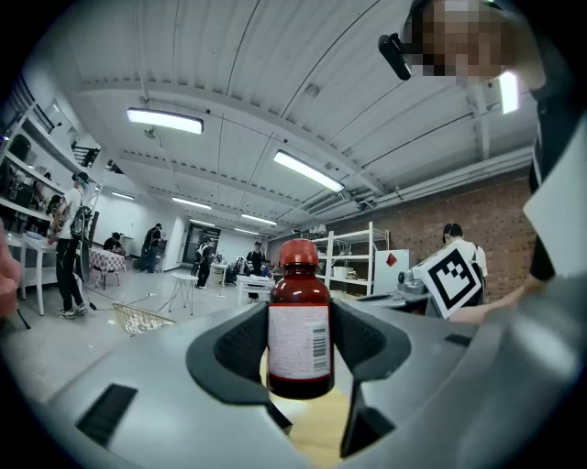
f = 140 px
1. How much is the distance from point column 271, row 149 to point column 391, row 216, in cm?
They're about 255.2 centimetres apart.
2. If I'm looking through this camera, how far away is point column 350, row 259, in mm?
The camera is 2892 millimetres from point column 350, row 259.
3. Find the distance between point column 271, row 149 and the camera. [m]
2.041 metres or so.
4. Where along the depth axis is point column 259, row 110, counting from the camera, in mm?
I'd say 1304 millimetres.
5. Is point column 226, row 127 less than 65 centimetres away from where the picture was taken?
No
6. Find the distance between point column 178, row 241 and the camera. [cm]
481.8 centimetres from the camera.
